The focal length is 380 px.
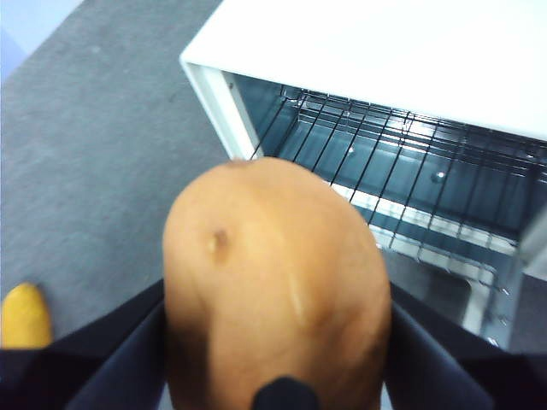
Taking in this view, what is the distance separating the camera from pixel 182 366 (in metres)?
0.091

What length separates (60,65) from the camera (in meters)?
0.661

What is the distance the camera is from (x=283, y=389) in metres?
0.070

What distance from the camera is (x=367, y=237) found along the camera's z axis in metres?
0.093

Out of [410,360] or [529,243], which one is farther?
[529,243]

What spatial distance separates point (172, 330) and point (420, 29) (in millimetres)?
254

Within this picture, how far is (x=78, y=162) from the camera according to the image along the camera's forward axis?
1.779ft

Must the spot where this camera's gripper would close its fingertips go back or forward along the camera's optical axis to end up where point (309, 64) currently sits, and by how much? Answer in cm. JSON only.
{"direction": "forward", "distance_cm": 13.2}

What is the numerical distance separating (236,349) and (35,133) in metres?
0.641

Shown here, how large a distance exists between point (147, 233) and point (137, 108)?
218mm

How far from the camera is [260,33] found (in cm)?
29.2

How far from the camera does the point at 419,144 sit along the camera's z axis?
407 millimetres

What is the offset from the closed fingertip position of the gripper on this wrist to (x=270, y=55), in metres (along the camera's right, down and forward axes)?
(-0.007, -0.133, 0.144)

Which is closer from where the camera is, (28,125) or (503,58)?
(503,58)

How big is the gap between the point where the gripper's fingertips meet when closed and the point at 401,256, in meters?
0.293

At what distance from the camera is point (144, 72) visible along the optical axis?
613 millimetres

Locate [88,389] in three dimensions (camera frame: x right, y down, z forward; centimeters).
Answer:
(-3.5, 3.4, 7.1)

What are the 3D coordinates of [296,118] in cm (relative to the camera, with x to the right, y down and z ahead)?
(1.8, -10.0, 44.7)

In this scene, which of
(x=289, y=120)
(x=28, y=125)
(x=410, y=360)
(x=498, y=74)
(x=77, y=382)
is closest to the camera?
(x=77, y=382)

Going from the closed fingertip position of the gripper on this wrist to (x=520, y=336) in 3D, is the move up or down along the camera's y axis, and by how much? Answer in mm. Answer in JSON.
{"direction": "down", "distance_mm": 92}

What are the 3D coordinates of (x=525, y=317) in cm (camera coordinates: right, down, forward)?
(22.1, 10.2, 34.9)

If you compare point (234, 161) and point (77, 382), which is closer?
point (77, 382)

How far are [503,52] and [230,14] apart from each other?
0.656ft

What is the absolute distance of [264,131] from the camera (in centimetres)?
39.7

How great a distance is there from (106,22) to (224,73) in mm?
535

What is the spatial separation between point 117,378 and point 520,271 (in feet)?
1.282

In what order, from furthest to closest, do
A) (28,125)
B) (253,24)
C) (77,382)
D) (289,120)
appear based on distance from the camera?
1. (28,125)
2. (289,120)
3. (253,24)
4. (77,382)
